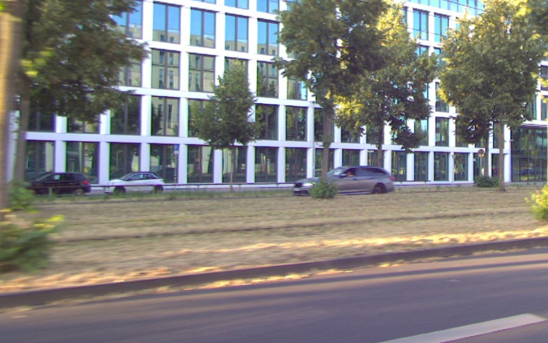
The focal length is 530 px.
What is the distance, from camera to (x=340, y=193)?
21436 millimetres

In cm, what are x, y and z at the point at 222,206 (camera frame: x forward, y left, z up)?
(1754, 154, -104)

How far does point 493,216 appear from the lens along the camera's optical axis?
1191 cm

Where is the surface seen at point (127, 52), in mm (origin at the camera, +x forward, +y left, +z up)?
(16990, 4289, 3438)

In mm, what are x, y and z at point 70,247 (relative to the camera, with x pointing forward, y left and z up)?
(9181, 3106, -1134)

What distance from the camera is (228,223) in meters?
12.2

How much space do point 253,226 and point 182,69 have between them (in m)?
32.8

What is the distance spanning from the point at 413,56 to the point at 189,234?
25327mm

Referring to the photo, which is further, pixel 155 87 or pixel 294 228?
pixel 155 87

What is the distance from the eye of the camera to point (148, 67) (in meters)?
42.0

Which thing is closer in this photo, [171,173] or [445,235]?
[445,235]

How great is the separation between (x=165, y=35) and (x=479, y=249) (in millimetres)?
37907

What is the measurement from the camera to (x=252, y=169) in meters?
45.2

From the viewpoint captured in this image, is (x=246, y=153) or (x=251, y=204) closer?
(x=251, y=204)

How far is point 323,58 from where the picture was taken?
20.5 metres

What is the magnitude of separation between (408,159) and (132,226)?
42455 millimetres

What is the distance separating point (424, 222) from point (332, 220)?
85.1 inches

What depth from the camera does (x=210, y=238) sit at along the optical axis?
9.56 m

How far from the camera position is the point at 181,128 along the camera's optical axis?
140ft

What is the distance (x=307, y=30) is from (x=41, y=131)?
2522cm

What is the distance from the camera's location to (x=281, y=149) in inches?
1804

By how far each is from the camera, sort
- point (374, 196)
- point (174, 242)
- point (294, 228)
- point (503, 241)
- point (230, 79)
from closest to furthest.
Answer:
point (503, 241) → point (174, 242) → point (294, 228) → point (374, 196) → point (230, 79)

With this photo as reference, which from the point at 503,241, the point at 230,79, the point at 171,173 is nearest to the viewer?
the point at 503,241
